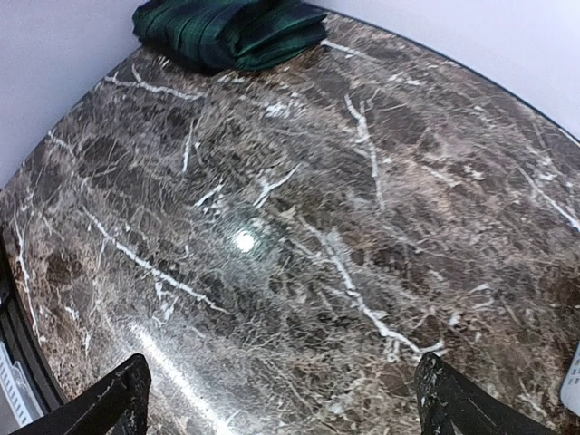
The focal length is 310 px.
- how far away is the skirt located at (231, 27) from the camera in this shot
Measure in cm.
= 37.7
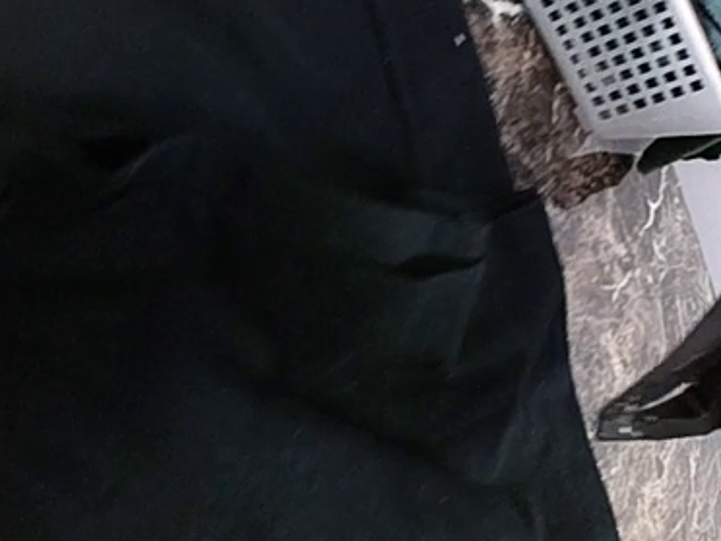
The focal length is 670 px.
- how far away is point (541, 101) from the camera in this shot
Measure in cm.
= 39.1
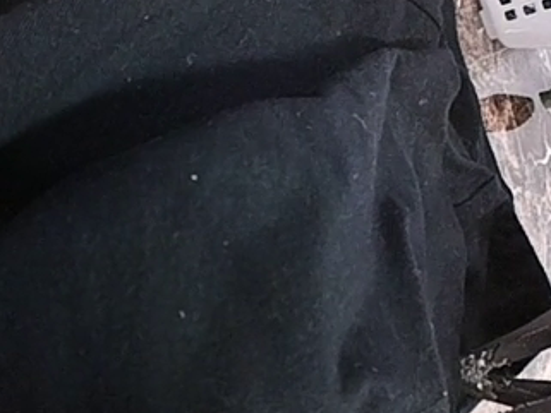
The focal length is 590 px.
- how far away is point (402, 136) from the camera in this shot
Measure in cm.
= 21.1
